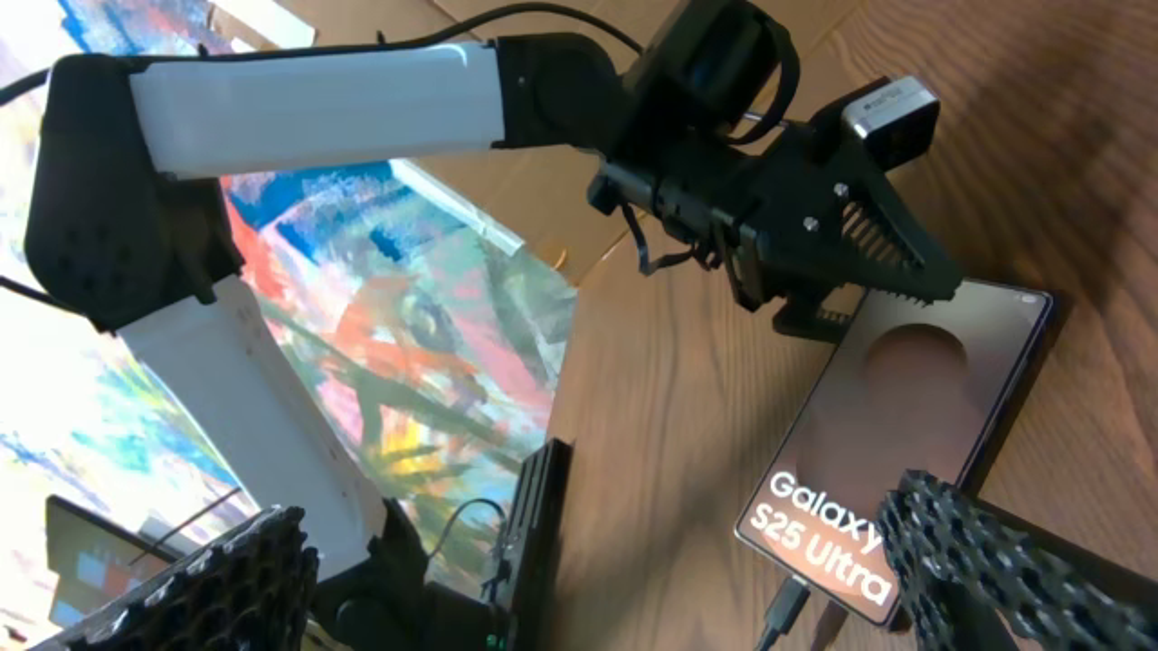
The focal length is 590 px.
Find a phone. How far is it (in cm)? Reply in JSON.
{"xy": [914, 387], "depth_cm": 27.9}
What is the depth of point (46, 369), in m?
1.26
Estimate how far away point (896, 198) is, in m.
0.26
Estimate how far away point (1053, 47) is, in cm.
35.0
